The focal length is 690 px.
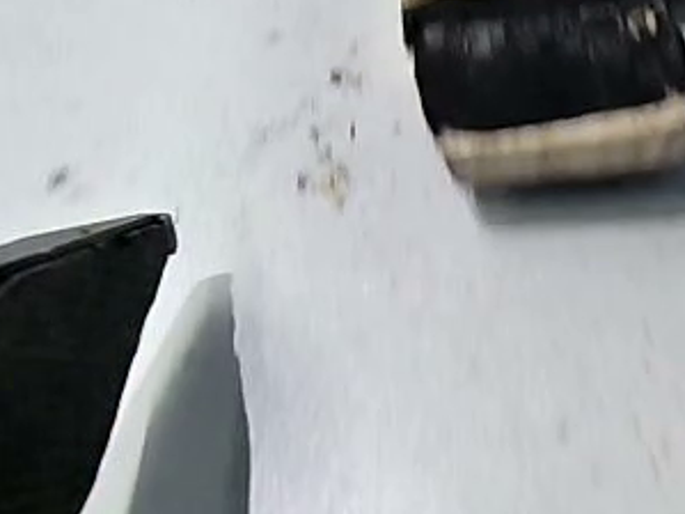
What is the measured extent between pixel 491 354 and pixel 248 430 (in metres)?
0.036

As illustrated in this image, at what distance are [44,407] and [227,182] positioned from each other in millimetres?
55

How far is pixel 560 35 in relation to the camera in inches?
3.88

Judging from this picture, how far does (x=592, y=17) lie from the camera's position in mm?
98

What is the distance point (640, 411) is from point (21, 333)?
0.241 ft

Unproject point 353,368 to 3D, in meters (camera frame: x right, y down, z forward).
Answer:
(0.002, 0.016, 0.105)

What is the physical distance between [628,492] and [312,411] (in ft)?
0.147

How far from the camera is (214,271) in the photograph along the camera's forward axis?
119mm

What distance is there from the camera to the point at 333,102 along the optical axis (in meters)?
0.128

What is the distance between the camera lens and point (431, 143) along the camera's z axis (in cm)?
11.8

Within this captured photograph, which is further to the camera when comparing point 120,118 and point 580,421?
point 120,118

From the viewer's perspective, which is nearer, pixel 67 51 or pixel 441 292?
pixel 441 292

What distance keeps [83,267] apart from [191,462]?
0.035 meters

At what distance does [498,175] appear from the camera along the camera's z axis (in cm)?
10.3

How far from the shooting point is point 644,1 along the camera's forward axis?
0.096 m

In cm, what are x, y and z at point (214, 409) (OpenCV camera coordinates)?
(-1.8, 2.2, 10.8)

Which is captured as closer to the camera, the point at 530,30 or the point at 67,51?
the point at 530,30

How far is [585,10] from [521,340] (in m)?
0.051

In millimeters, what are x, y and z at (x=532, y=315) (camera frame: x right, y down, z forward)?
(28, 9, 100)

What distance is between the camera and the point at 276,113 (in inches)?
5.12

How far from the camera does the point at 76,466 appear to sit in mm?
86
